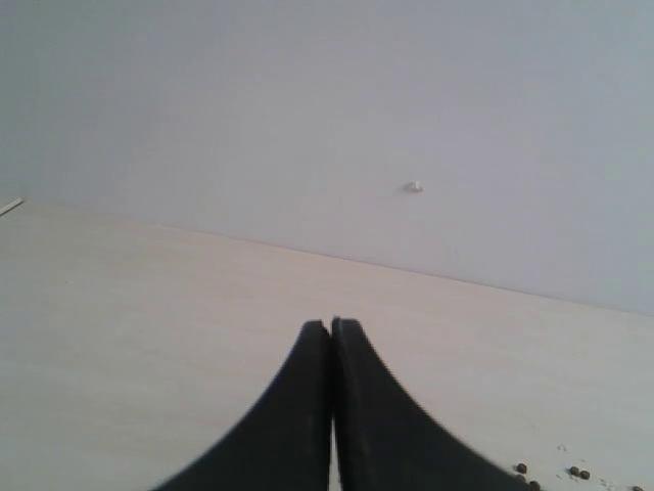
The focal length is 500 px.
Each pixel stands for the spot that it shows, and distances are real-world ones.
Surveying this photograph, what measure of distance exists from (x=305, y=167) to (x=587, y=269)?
45.1 centimetres

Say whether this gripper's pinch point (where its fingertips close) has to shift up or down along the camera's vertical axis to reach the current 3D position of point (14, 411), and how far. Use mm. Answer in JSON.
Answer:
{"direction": "down", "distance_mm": 110}

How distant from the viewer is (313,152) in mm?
695

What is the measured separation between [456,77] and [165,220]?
1.484ft

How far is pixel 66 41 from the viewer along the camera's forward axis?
25.20 inches

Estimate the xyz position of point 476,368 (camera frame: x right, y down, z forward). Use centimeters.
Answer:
(16.7, 16.0, 55.7)

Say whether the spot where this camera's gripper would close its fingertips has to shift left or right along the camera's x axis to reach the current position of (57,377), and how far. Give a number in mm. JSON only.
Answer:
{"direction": "left", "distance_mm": 223}

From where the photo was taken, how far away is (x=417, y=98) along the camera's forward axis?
2.181ft

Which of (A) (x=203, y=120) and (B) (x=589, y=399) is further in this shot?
(A) (x=203, y=120)

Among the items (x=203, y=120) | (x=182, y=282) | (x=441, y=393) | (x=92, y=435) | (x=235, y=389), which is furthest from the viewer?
(x=203, y=120)

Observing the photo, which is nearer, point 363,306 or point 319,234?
point 363,306

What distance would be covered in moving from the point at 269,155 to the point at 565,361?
457mm

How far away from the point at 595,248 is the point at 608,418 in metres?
0.304

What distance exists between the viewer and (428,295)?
2.310 feet

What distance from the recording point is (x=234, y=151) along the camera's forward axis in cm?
69.5

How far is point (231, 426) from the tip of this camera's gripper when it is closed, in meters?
0.328

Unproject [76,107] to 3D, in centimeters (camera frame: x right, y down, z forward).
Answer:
(-33.0, -15.2, 67.4)

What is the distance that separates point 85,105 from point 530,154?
0.603 meters

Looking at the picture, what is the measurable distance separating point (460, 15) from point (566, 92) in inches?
6.85

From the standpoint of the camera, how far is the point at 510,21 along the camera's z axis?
2.057ft

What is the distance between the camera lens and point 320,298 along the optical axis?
2.074ft

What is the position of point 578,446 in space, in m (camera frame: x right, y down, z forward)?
(0.234, 0.206, 0.469)

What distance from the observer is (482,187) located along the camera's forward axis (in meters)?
0.714

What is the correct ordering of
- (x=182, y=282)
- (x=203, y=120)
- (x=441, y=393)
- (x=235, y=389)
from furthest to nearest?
(x=203, y=120), (x=182, y=282), (x=441, y=393), (x=235, y=389)

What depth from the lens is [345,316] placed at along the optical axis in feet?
1.982

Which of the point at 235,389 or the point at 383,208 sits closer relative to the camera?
the point at 235,389

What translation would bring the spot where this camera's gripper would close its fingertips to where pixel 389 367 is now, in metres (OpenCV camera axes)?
(0.066, 0.119, 0.404)
